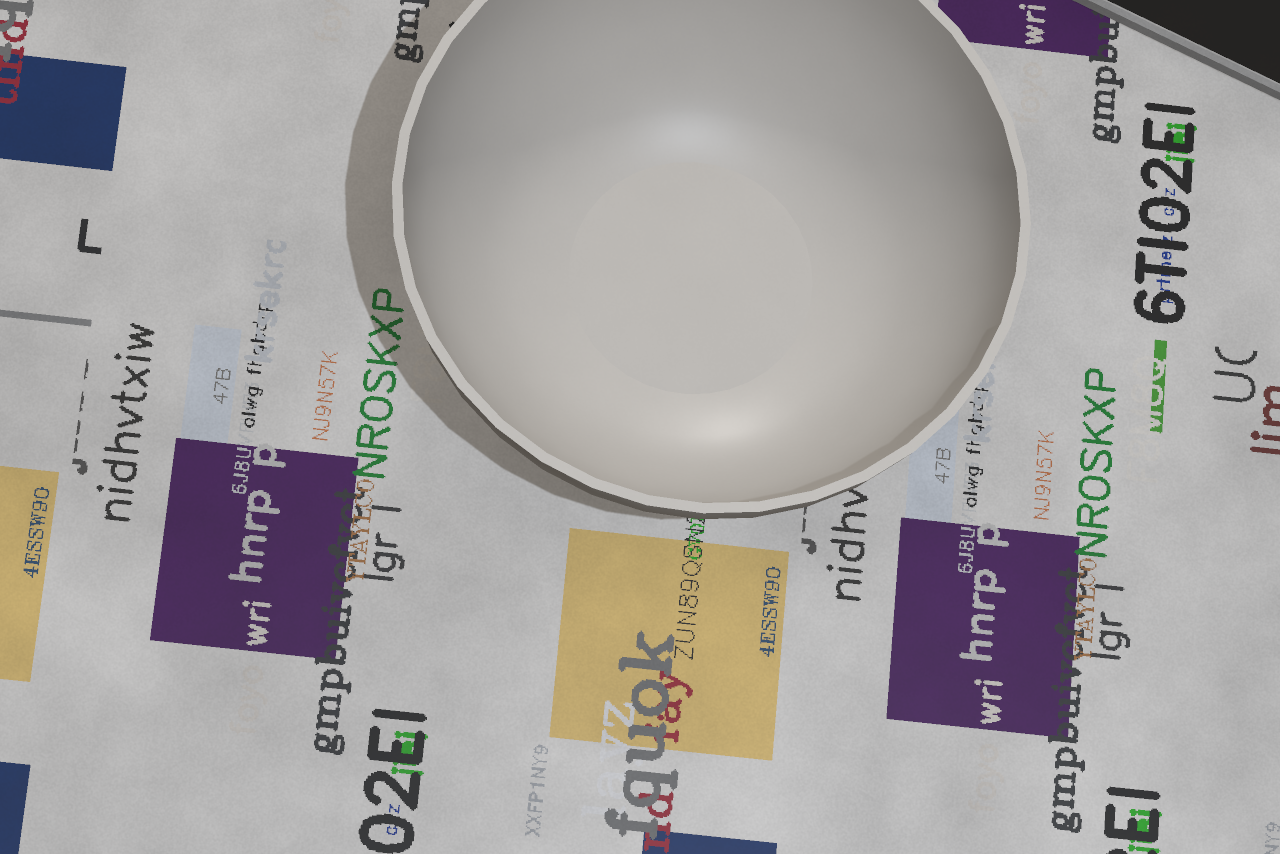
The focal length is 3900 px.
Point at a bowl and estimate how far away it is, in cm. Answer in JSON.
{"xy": [711, 239], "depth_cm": 118.2}
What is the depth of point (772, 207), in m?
1.187
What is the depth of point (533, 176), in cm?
117.6
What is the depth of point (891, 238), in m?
1.176
